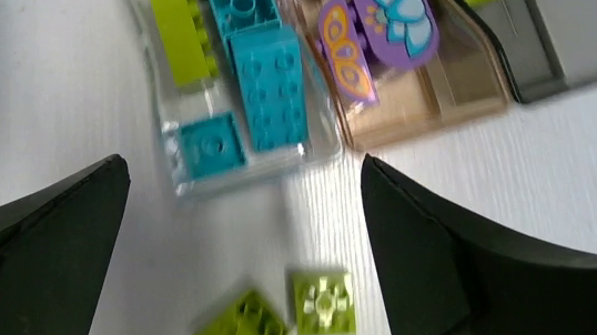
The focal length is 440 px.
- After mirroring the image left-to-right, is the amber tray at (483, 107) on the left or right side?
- left
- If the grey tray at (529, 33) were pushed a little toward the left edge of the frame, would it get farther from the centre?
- no
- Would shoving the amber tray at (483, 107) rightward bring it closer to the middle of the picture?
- no
